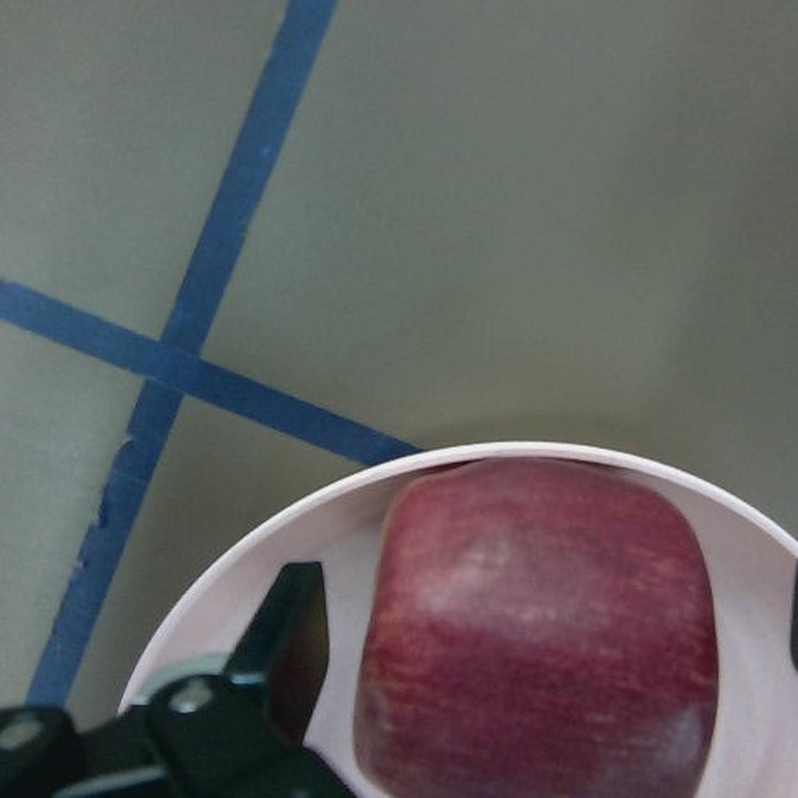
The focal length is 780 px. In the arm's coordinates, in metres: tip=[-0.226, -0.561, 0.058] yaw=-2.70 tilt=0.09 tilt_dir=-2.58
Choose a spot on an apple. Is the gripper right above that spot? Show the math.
Apple: at (541, 655)
Going straight down, the gripper lands at: (556, 585)
Offset right in the image ≈ -0.007 m
Offset up in the image ≈ 0.001 m
Image right, in the arm's axes = (cos(yaw), sin(yaw)) = (cos(-2.70), sin(-2.70)) = (-0.904, -0.427)
Image up, in the arm's axes = (-sin(yaw), cos(yaw)) = (0.427, -0.904)
Move = offset right · image right + offset up · image up = -0.007 · (-0.904, -0.427) + 0.001 · (0.427, -0.904) = (0.007, 0.002) m
New position = tip + move = (-0.226, -0.561) + (0.007, 0.002) = (-0.219, -0.559) m
Distance to move = √(0.007² + 0.002²) = 0.007 m
Lined up (within 0.02 m)? 0.007 < 0.02, so yes
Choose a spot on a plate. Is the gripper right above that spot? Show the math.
Plate: at (777, 747)
Going straight down, the gripper lands at: (556, 585)
Offset right in the image ≈ 0.065 m
Offset up in the image ≈ -0.067 m
Image right, in the arm's axes = (cos(yaw), sin(yaw)) = (cos(-2.70), sin(-2.70)) = (-0.904, -0.427)
Image up, in the arm's axes = (-sin(yaw), cos(yaw)) = (0.427, -0.904)
Move = offset right · image right + offset up · image up = 0.065 · (-0.904, -0.427) + (-0.067) · (0.427, -0.904) = (-0.087, 0.033) m
New position = tip + move = (-0.226, -0.561) + (-0.087, 0.033) = (-0.313, -0.528) m
Distance to move = √((-0.087)² + 0.033²) = 0.093 m
Lined up (within 0.02 m)? 0.093 ≥ 0.02, so no
